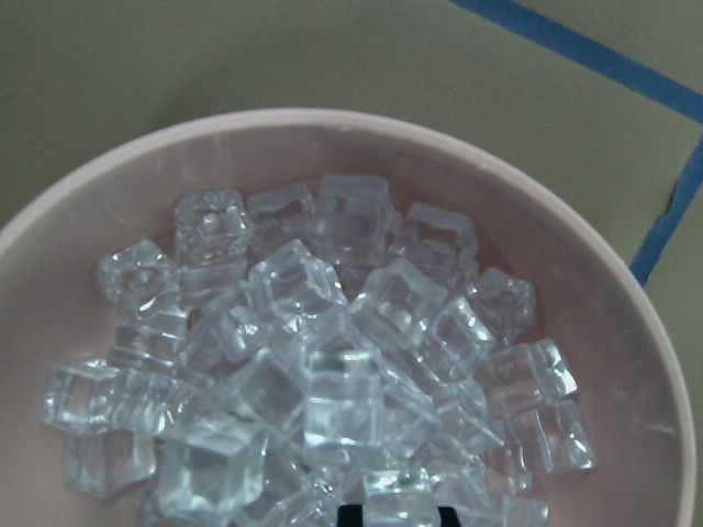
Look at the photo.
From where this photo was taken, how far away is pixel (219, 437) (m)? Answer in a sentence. The z-distance from the camera to pixel (219, 437) is 0.138 meters.
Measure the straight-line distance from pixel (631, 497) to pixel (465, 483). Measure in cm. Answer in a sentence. A string stretched from pixel (631, 497) to pixel (465, 483) would measure 5.0 centimeters.
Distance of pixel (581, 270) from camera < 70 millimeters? No.
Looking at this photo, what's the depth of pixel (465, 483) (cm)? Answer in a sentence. The estimated depth of pixel (465, 483) from the camera is 17.4 centimeters.
